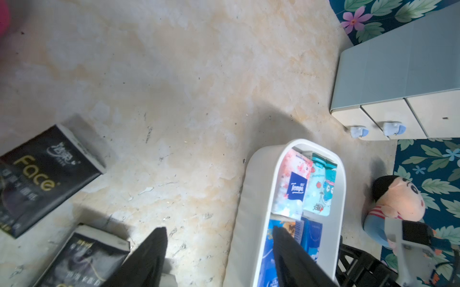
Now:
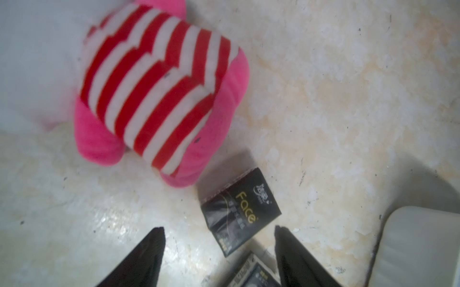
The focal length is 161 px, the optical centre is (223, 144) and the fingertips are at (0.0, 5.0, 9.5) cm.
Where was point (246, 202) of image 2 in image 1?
[35, 167]
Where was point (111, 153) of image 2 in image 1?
out of view
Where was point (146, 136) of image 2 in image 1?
out of view
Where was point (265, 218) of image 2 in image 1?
[71, 181]
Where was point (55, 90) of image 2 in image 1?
out of view
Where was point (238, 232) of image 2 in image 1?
[28, 204]
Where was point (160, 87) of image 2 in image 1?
out of view
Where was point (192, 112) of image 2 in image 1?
out of view
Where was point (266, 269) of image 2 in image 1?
[91, 237]
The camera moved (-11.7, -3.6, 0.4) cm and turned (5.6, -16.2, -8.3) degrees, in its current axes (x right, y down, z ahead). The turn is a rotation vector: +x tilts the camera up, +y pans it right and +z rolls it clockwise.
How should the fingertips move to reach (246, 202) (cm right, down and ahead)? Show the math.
Same point in image 1: (35, 167)
Lens distortion: small
With the camera's turn undone = (35, 167) rotated by (-5.6, 16.2, 8.3) degrees = (114, 157)
Parallax in x = 114 - 246 = -132 px
Pixels from centre = 114 - 223 = -109 px
Depth = (focal length × move right - pixels from centre × move ahead) / parallax = (161 × (-11.7) - (-109) × 0.4) / (-132) = (-1883.7 - (-43.6)) / (-132) = -1840.1 / (-132) = 13.9 cm
Right of the camera ≈ 2.0 cm
Down from the camera ≈ 4.7 cm
Offset = (right, down, depth) - fingertips = (2.0, 4.7, 13.9) - (0.0, 5.0, 9.5) = (2.0, -0.3, 4.4) cm
Would closing now pinch that exact spot? no
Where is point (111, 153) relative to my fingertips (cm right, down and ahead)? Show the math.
Same point in image 1: out of view, so can't triangulate
Depth ≈ 10.1 cm
Right of the camera = (x - centre x) × depth / focal length = (111 - 223) × 10.1 / 161 = -7.0 cm
Down from the camera = (y - centre y) × depth / focal length = (153 - 144) × 10.1 / 161 = 0.6 cm
Offset = (right, down, depth) - fingertips = (-7.0, 0.6, 10.1) - (0.0, 5.0, 9.5) = (-7.0, -4.4, 0.6) cm
Would closing now pinch that exact spot? no
